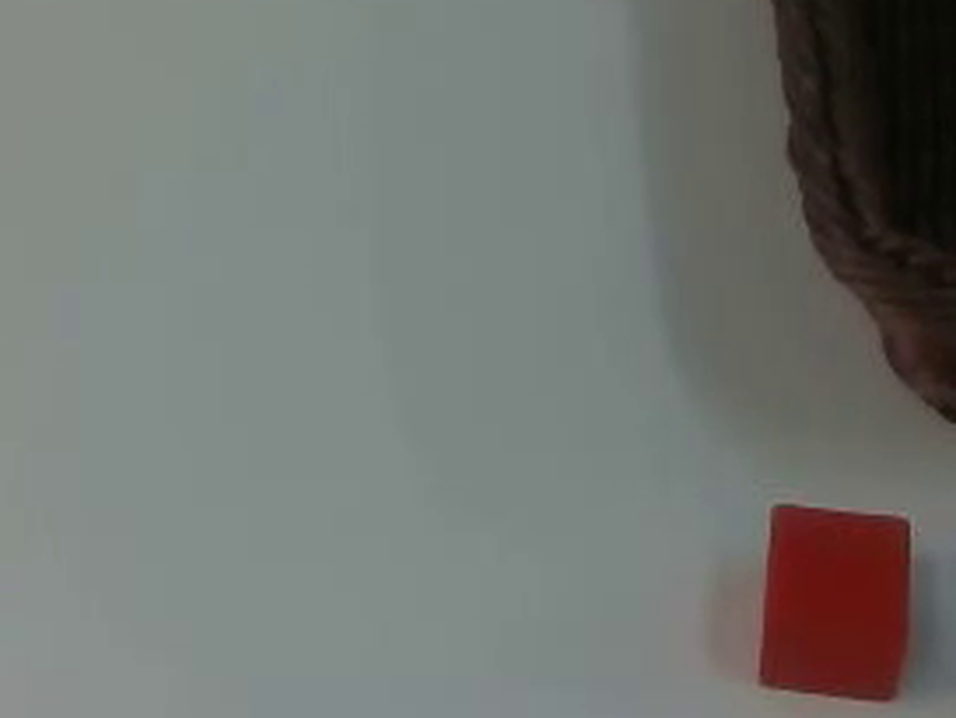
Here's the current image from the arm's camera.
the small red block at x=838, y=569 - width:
2.8 cm.
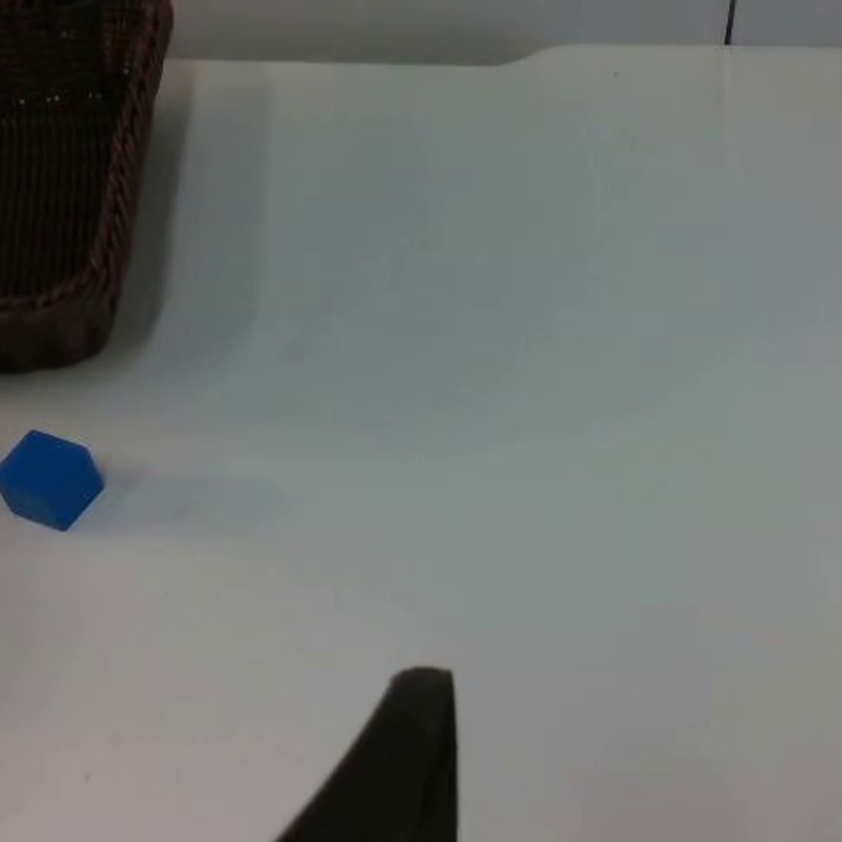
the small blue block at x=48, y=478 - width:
3.8 cm.
